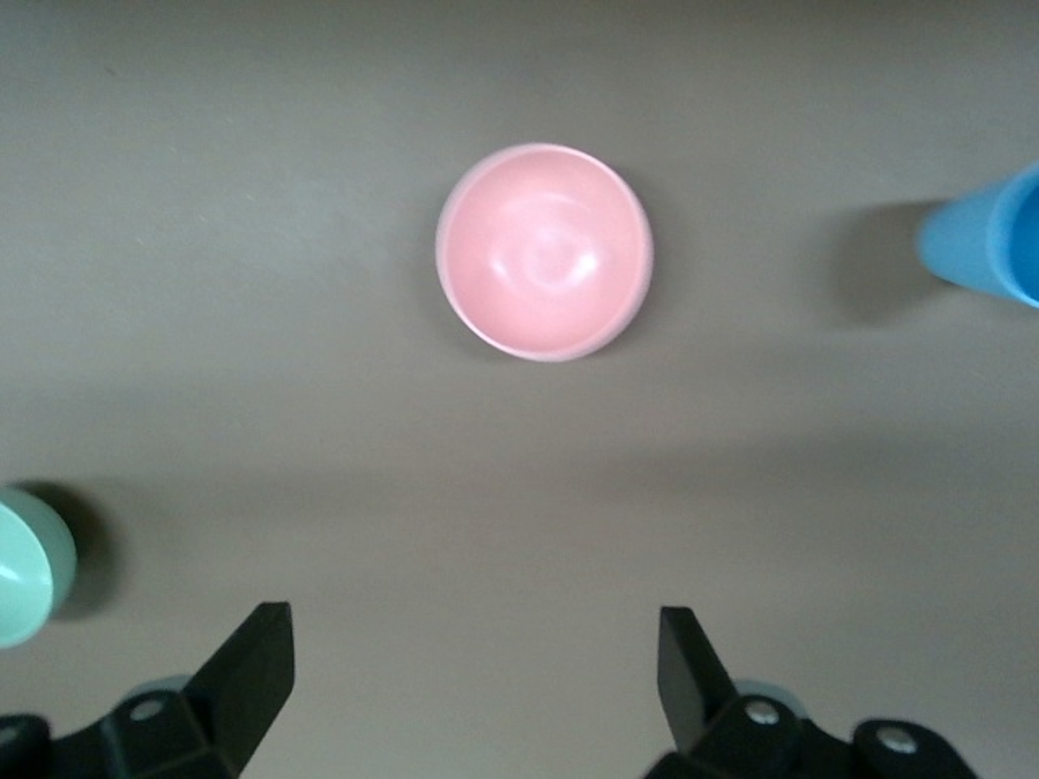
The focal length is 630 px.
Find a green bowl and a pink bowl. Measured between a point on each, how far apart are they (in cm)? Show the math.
Green bowl: pixel (28, 568), depth ≈ 54.1 cm
Pink bowl: pixel (544, 247), depth ≈ 44.4 cm
Gap across the image ≈ 51.3 cm
Depth gap = 54.1 − 44.4 = 9.7 cm
Total distance = √(gap across the image² + depth gap²) = √(51.3² + 9.7²) = 52.2 cm
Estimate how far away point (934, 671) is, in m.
0.49
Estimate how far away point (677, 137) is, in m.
0.43
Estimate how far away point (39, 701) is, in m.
0.58
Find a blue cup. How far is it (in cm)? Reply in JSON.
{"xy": [982, 241], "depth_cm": 34.2}
